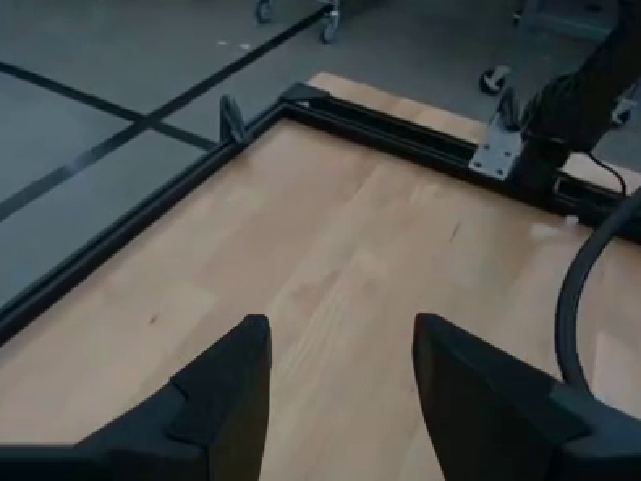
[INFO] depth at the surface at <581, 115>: 0.59 m.
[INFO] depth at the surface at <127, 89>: 2.43 m.
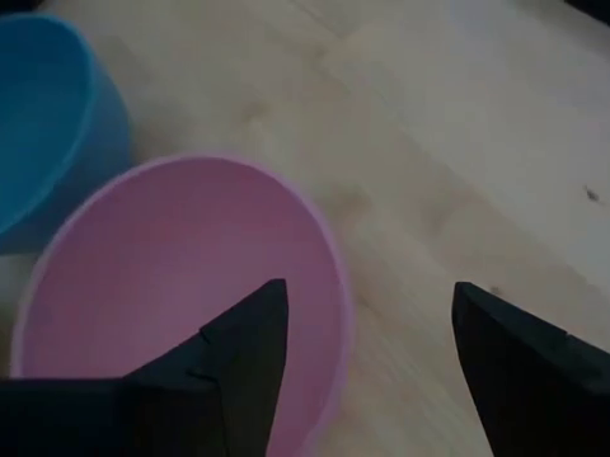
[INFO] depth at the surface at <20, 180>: 0.29 m.
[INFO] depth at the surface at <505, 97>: 0.23 m.
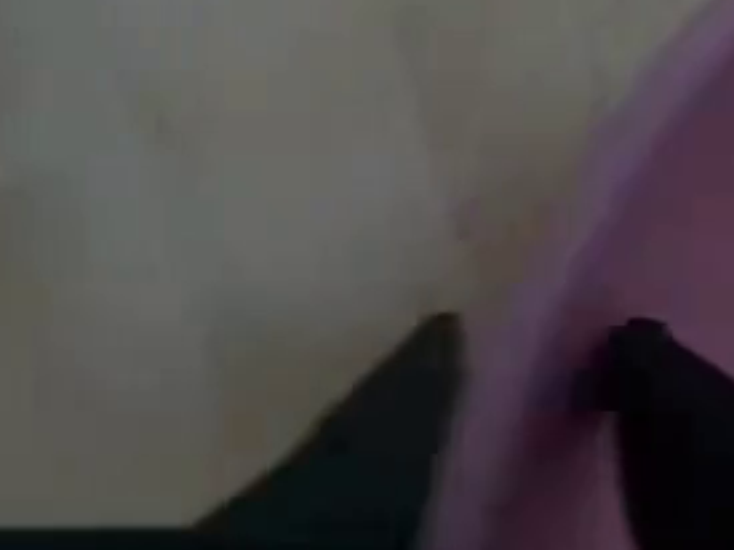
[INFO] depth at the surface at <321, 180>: 0.13 m.
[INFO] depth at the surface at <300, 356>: 0.13 m.
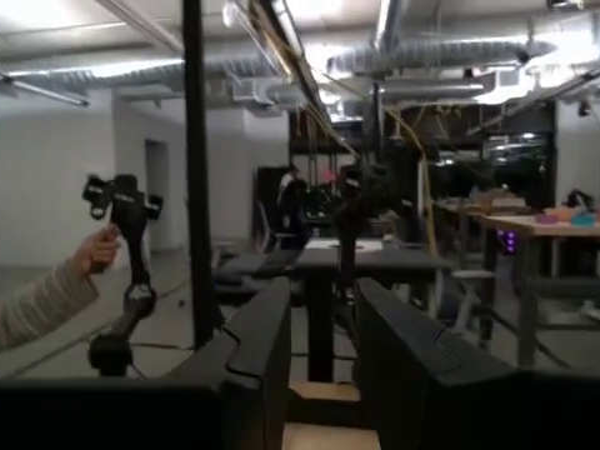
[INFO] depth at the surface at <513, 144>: 5.76 m.
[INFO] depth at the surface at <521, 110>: 5.77 m.
